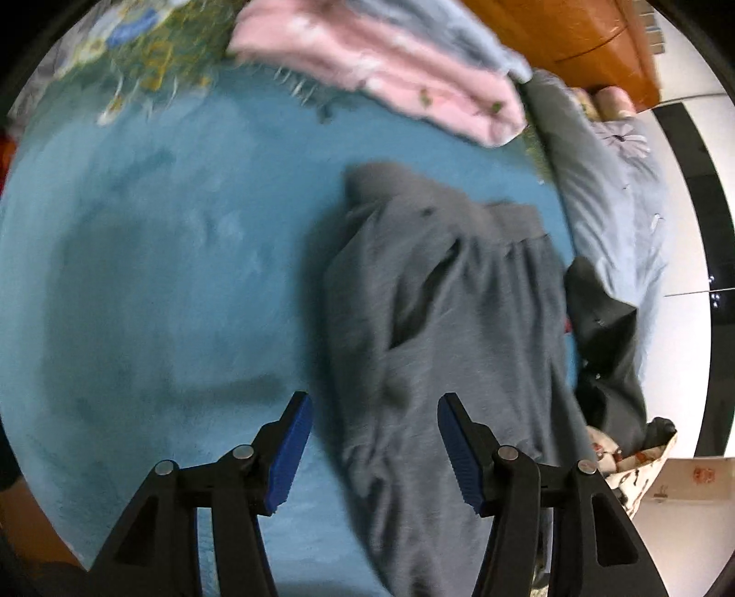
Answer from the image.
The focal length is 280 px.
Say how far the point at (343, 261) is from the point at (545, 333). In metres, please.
about 0.23 m

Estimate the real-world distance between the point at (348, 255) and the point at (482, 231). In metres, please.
about 0.13 m

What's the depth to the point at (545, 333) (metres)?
about 0.26 m

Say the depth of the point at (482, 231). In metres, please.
about 0.22 m

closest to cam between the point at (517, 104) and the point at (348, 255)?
the point at (348, 255)

